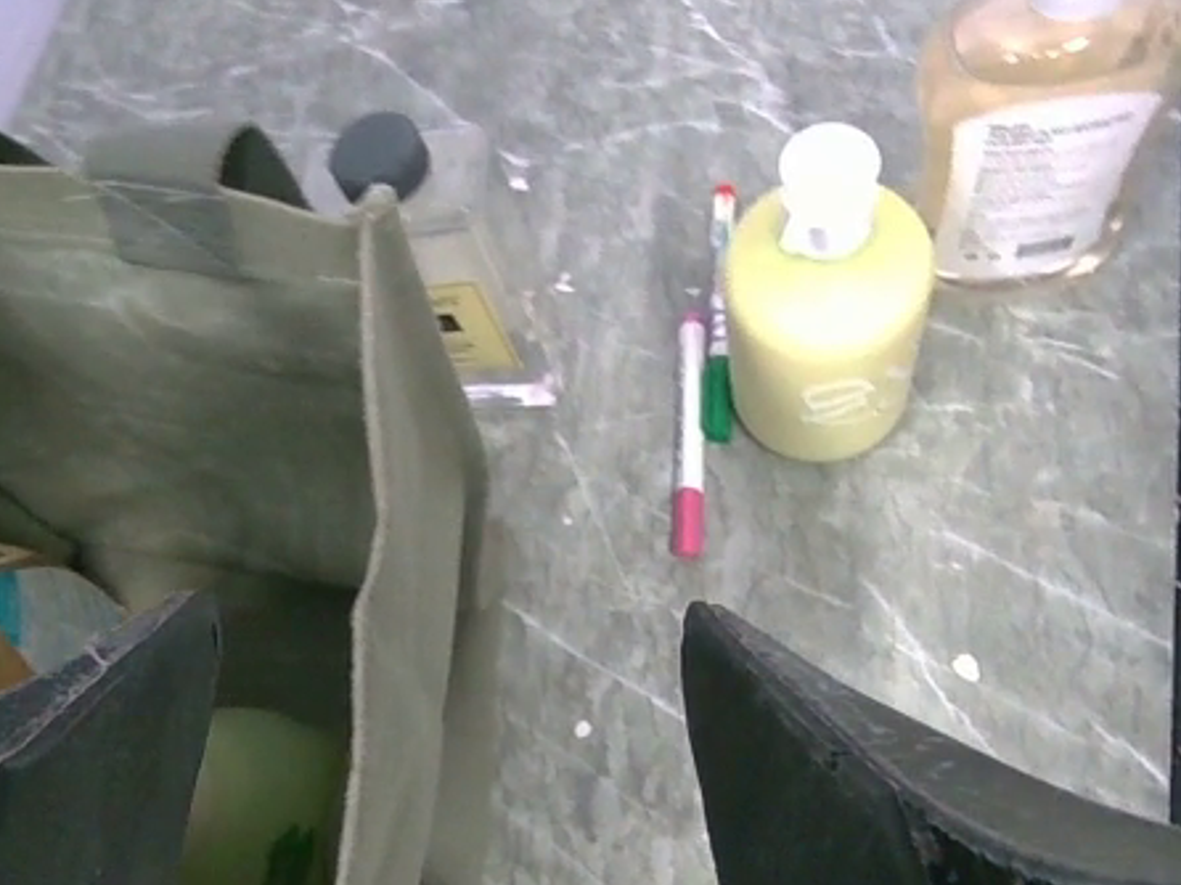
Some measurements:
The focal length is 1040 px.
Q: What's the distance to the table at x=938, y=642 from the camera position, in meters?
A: 0.426 m
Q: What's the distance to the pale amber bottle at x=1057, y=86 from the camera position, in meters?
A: 0.354 m
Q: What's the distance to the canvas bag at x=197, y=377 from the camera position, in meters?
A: 0.357 m
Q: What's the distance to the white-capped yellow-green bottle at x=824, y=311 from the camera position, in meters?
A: 0.368 m
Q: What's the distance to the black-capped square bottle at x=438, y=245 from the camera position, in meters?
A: 0.396 m
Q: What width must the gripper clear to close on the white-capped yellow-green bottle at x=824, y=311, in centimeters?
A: 7.2 cm
